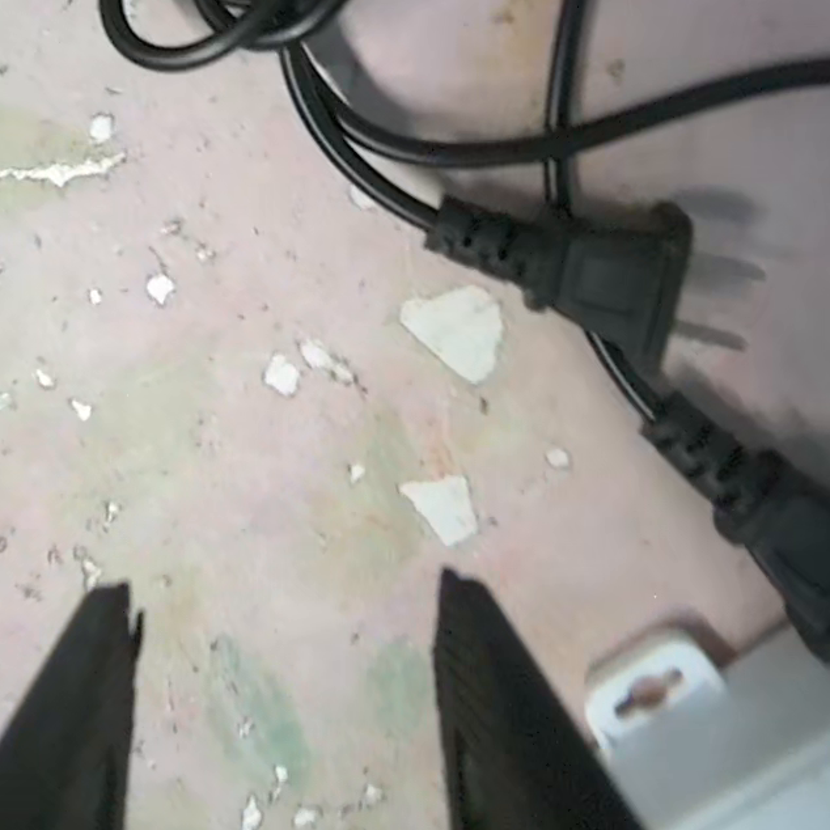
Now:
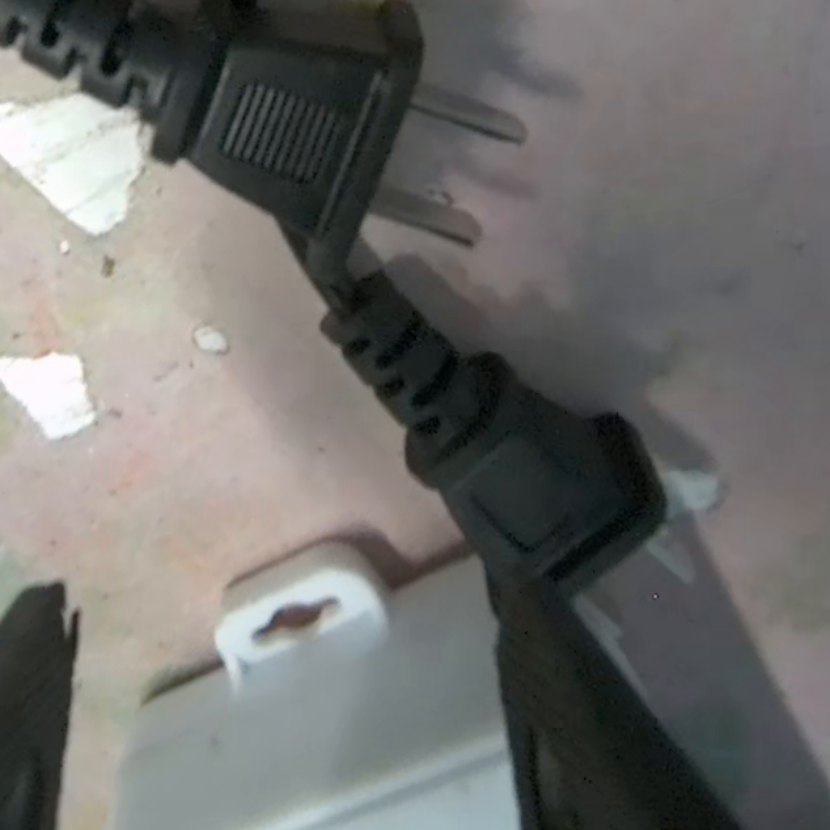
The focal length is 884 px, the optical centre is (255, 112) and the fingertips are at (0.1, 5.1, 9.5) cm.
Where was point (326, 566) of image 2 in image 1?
[666, 643]
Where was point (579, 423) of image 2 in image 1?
out of view
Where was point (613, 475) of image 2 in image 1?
out of view
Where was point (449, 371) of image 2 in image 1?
[740, 454]
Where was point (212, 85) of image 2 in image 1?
[564, 261]
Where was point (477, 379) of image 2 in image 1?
[762, 460]
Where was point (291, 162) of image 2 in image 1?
[619, 302]
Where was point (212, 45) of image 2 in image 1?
[562, 237]
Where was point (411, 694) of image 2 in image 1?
[759, 724]
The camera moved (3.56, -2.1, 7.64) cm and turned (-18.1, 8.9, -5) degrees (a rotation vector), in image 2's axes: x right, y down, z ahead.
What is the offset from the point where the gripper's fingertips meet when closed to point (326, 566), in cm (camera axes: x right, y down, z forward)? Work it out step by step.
In image 1: (666, 643)
Lens distortion: small
Without the rotation = (666, 643) rotated by (18.1, -8.9, 5) degrees = (442, 320)
Disparity in y = 320 − 566 = -246 px
Pixels from centre = 320 − 112 = 208 px
Depth = (focal length × move down − pixels from centre × move ahead) / disparity = (884 × (-2.1) − 208 × 7.64) / (-246) = (-1856.4 − 1589.12) / (-246) = -3445.52 / (-246) = 14.0 cm
Right of the camera ≈ 1.1 cm
Down from the camera ≈ 6.7 cm
Offset = (right, down, depth) − fingertips = (1.1, 6.7, 14.0) − (0.1, 5.1, 9.5) = (1.0, 1.6, 4.5) cm
Would the fingertips close on that exact spot? no
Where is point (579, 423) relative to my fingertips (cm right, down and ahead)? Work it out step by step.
In image 1: out of view, so can't triangulate
Depth ≈ 12.4 cm
Right of the camera ≈ 4.5 cm
Down from the camera ≈ 4.1 cm
Offset = (right, down, depth) − fingertips = (4.5, 4.1, 12.4) − (0.1, 5.1, 9.5) = (4.4, -1.0, 2.9) cm
Would the fingertips close on that exact spot? no
